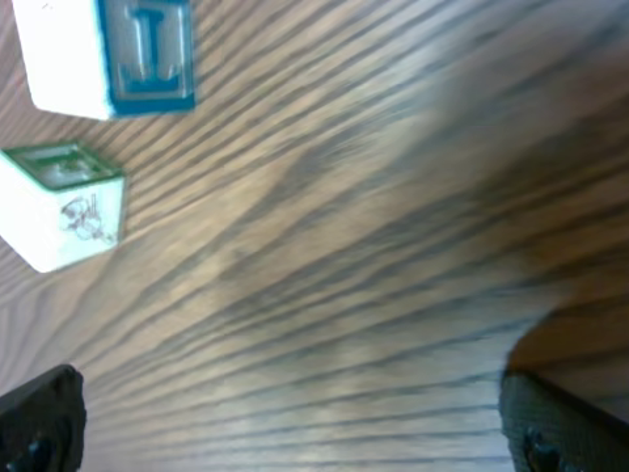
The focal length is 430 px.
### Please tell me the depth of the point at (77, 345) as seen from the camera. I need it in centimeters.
21 centimeters

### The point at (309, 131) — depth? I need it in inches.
4 inches

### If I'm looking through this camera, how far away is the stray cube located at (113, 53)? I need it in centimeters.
9 centimeters

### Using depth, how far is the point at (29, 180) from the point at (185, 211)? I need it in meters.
0.05 meters

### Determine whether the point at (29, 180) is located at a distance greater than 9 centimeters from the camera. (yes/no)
Yes

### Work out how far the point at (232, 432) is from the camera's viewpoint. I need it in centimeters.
16 centimeters

